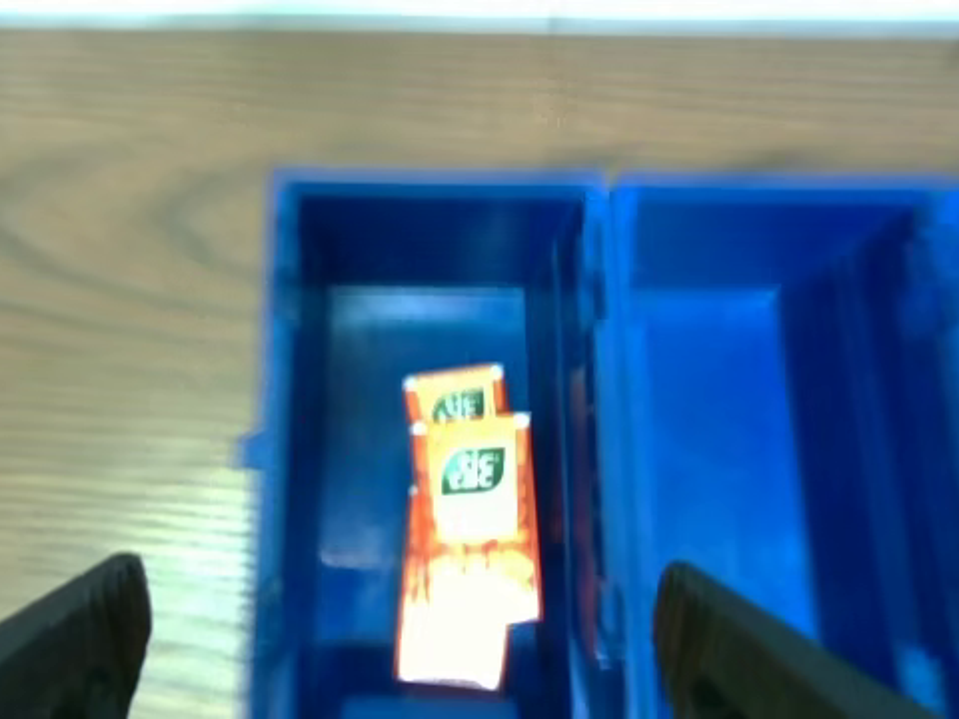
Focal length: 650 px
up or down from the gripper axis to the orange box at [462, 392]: down
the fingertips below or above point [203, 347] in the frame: below
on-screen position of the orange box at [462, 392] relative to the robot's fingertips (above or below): above
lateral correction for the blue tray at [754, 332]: right
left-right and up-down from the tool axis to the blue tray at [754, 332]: right by 13.6 cm, down by 3.1 cm
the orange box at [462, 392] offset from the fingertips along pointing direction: 13.2 cm
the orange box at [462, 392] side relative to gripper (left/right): right
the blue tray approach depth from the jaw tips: 17.5 cm
